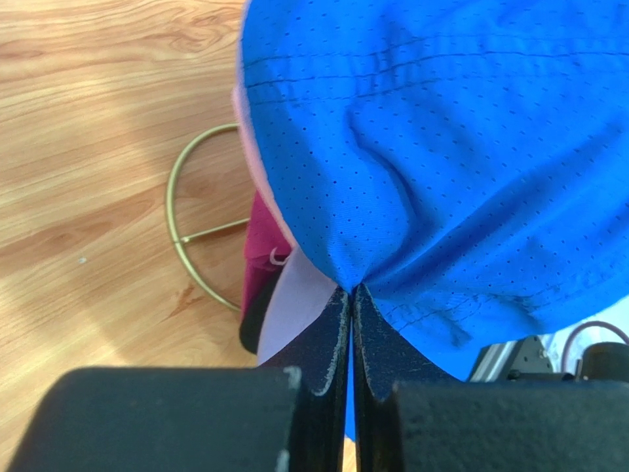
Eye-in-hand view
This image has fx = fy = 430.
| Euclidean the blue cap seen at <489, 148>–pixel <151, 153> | 23.1 cm |
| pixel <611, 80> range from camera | 9.7 cm |
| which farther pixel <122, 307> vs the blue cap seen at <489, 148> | pixel <122, 307> |
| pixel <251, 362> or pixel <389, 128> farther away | pixel <251, 362> |
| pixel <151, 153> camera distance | 27.8 cm |
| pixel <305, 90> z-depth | 11.0 cm |
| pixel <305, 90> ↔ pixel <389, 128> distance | 2.4 cm |
